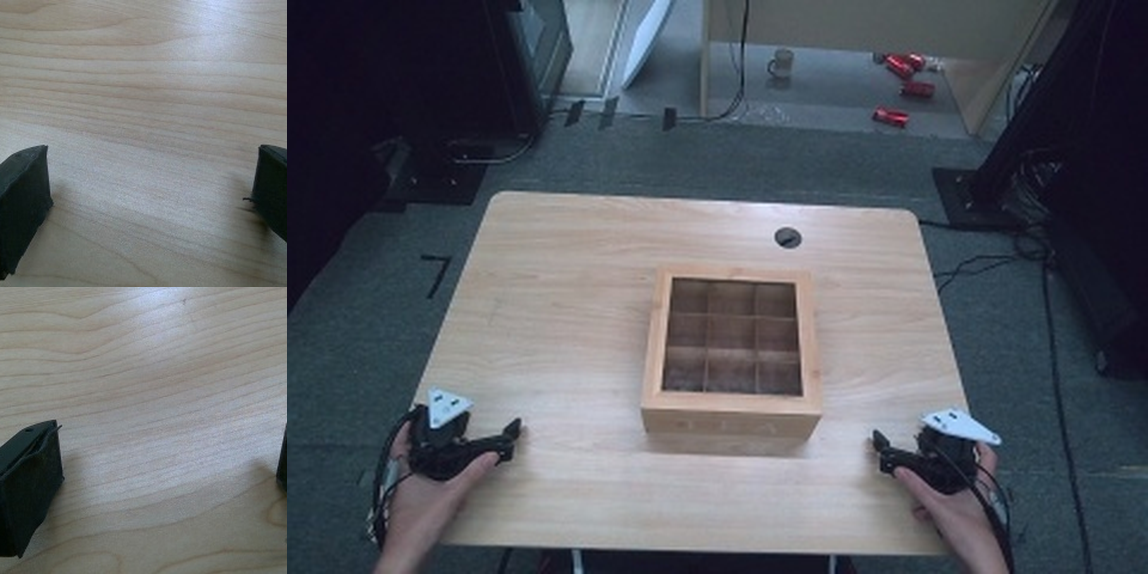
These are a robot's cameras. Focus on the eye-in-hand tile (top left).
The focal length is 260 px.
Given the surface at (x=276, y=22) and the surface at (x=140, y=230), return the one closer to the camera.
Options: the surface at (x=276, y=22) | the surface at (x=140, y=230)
the surface at (x=140, y=230)

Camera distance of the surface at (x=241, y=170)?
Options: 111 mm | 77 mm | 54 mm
111 mm

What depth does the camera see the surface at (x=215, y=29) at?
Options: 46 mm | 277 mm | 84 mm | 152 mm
152 mm

